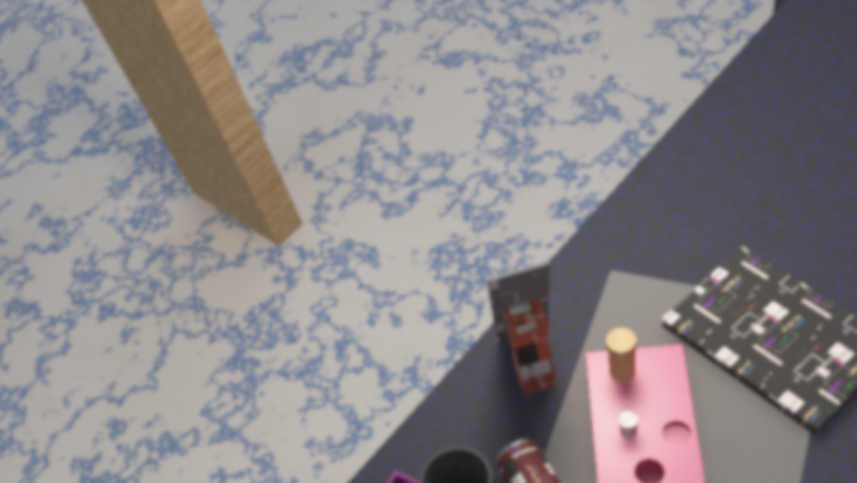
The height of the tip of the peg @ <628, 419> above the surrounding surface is 1.1in.
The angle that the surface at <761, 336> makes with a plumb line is 90 degrees.
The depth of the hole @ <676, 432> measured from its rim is 0.5in.
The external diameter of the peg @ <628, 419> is 0.8in.
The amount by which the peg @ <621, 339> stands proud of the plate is 2.6in.
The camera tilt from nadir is 42 degrees.
